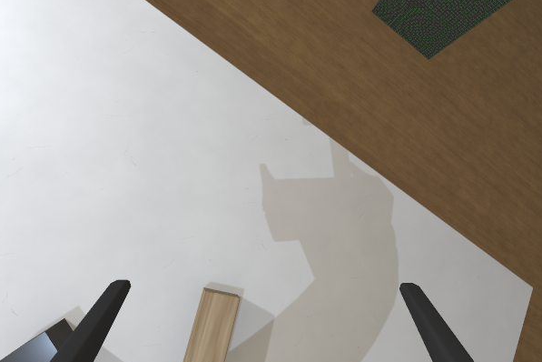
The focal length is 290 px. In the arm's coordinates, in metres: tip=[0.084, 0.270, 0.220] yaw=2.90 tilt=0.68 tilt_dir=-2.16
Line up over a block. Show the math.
Block: at (209, 339)
Spot straight below the gripper: (205, 247)
Gap right in the image ≈ 0.008 m
Gap up in the image ≈ -0.091 m
Image right, in the arm's axes = (cos(yaw), sin(yaw)) = (cos(2.90), sin(2.90)) = (-0.971, 0.239)
Image up, in the arm's axes = (-sin(yaw), cos(yaw)) = (-0.239, -0.971)
Move = gap right × image right + gap up × image up = 0.008 × (-0.971, 0.239) + (-0.091) × (-0.239, -0.971) = (0.014, 0.090) m
Target = tip + move = (0.084, 0.270) + (0.014, 0.090) = (0.098, 0.360) m
Length of the move = √(0.014² + 0.090²) = 0.091 m
Lined up already (within 0.02 m)? 0.091 ≥ 0.02, so no
